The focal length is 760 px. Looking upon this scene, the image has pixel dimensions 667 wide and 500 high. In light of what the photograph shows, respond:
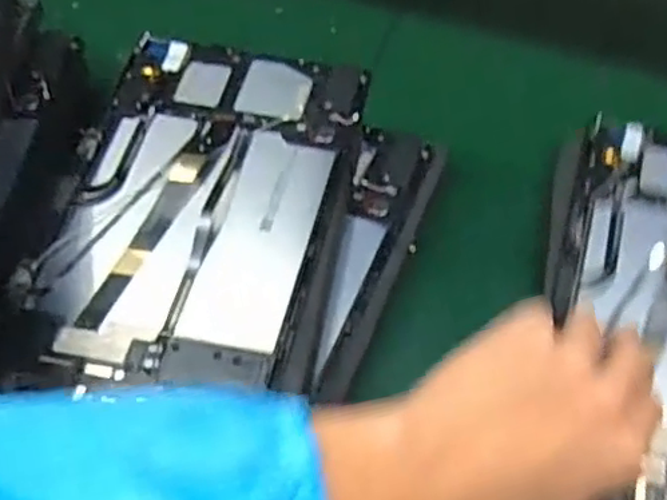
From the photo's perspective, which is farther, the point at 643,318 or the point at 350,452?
the point at 643,318

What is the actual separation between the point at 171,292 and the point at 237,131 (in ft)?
0.353

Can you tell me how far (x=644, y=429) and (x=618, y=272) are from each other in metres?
0.127

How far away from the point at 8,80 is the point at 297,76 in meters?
0.159

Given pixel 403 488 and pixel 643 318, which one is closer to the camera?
pixel 403 488

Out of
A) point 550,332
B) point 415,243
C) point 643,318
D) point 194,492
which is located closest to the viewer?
point 194,492

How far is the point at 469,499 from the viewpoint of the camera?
27.9 centimetres

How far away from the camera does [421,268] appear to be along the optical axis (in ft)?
1.464

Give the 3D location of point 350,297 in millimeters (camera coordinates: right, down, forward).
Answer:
(10, 27, 423)

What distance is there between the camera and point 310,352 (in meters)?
0.396

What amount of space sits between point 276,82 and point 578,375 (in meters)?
0.270

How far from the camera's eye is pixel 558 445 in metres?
0.289

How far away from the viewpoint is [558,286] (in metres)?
0.420

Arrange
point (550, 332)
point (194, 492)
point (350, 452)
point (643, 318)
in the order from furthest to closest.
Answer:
point (643, 318) > point (550, 332) > point (350, 452) > point (194, 492)

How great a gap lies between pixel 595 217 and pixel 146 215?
25.8 centimetres

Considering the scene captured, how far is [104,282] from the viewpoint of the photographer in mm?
417

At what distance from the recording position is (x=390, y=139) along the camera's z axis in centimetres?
47.8

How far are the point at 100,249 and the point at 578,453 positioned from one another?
27.2 cm

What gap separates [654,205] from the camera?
43.9 cm

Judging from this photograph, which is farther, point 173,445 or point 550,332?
point 550,332

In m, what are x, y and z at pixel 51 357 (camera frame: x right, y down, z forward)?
(-0.137, 0.054, 0.392)

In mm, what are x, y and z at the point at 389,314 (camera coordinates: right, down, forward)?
(33, 37, 432)

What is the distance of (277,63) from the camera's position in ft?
1.599
